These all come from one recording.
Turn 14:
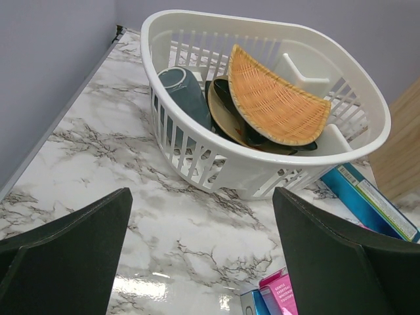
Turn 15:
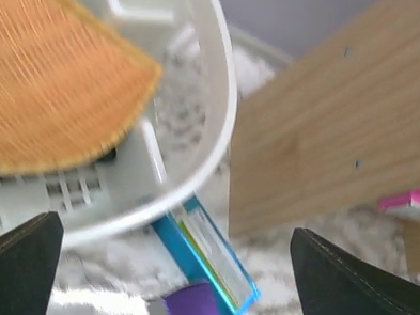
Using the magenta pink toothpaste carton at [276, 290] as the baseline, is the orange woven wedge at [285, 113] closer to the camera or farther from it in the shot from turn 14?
Farther.
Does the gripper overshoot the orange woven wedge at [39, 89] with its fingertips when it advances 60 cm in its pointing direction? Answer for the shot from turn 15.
Yes.
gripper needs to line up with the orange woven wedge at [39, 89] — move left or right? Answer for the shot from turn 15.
Left.
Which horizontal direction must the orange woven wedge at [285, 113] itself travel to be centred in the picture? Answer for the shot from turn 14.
Left.
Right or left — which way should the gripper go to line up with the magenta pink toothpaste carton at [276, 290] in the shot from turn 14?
Right.
